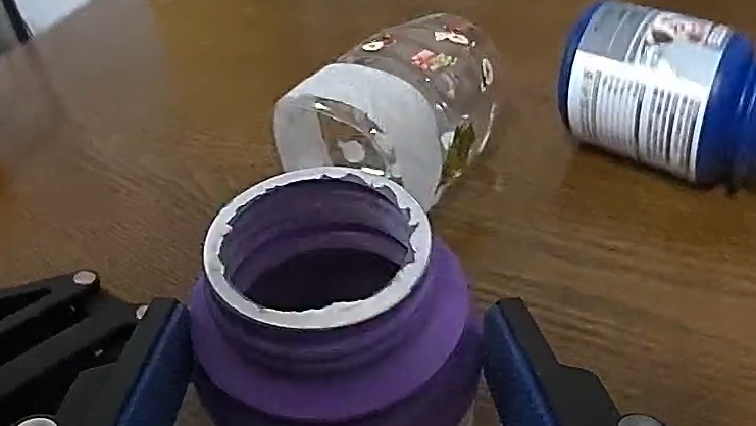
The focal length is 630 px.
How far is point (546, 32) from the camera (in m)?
0.368
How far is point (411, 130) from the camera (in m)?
0.221
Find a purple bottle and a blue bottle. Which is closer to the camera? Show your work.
Purple bottle: pixel (338, 334), depth ≈ 9.6 cm
Blue bottle: pixel (678, 94), depth ≈ 20.5 cm
Comparison: 9.6 < 20.5
Closer to the camera: purple bottle
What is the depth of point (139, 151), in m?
0.353
